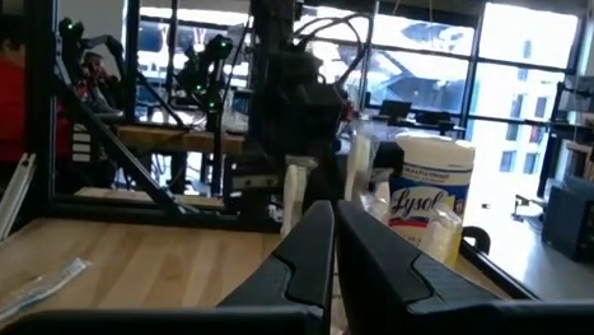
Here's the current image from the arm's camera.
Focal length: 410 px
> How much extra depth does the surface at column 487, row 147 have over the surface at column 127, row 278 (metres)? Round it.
4.1 meters
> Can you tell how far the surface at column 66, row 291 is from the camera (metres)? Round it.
0.5 meters
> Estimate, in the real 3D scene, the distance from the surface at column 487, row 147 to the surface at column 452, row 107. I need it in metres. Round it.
0.6 meters
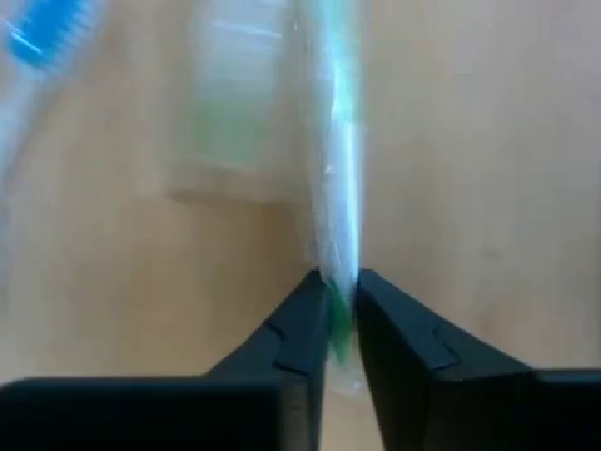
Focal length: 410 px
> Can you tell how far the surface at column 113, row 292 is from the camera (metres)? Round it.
0.1 meters
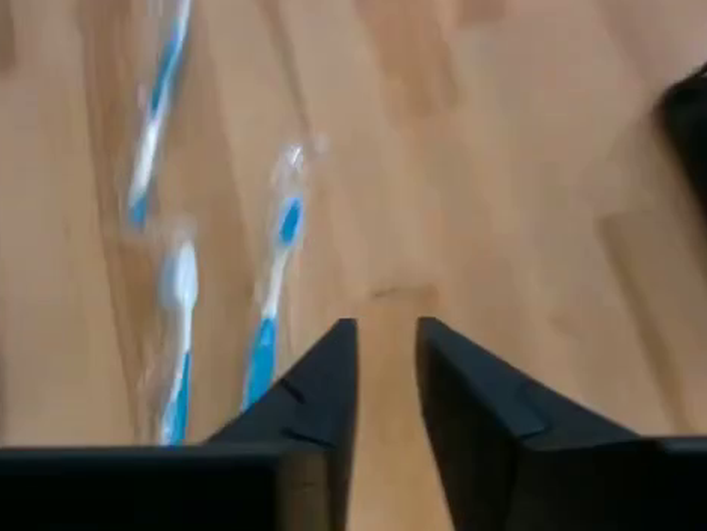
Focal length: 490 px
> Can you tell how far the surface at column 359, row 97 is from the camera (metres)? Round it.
0.3 meters
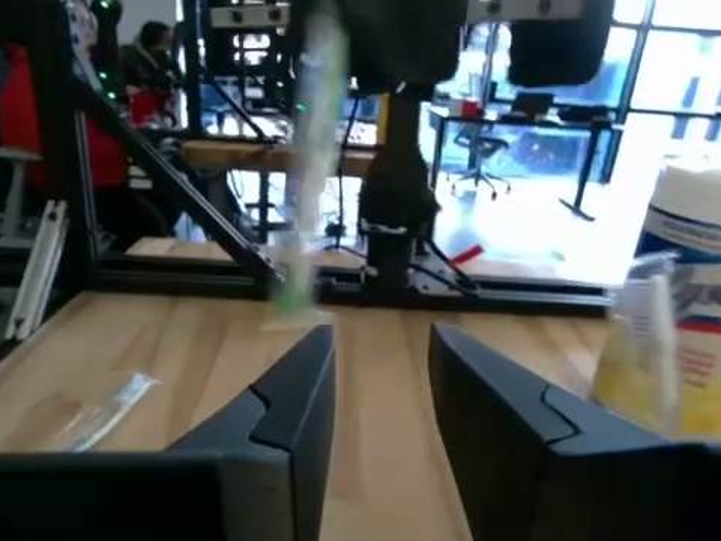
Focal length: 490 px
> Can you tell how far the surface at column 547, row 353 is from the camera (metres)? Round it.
0.5 meters
